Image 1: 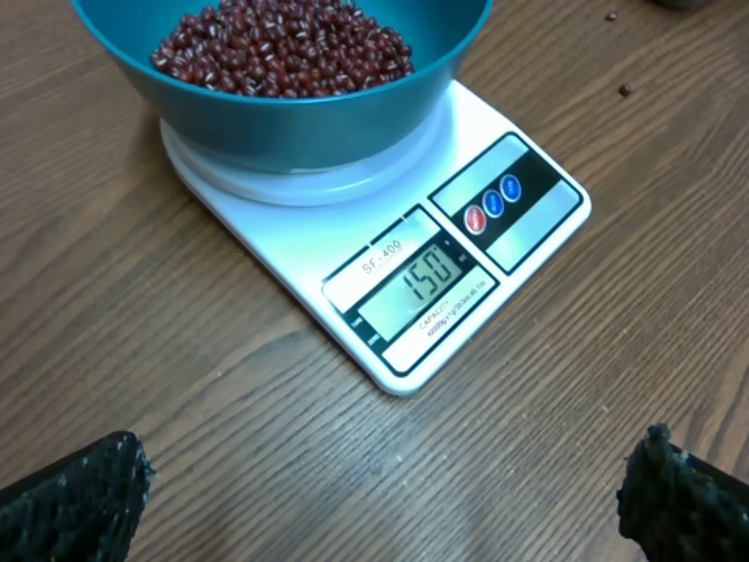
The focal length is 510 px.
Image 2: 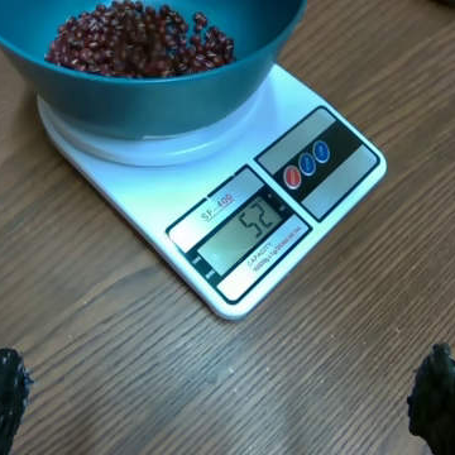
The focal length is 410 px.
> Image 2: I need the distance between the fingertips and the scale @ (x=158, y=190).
154 mm.
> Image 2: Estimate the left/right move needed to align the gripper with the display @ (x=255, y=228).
Right: 16 mm.
